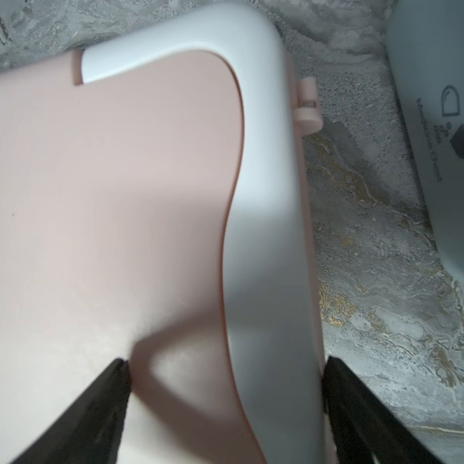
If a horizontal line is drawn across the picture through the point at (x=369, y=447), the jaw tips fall above it.
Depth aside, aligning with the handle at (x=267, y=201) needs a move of 11 mm to the right and 57 mm up.
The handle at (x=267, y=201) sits 84 mm from the camera.
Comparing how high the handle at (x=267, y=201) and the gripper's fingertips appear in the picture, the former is higher.
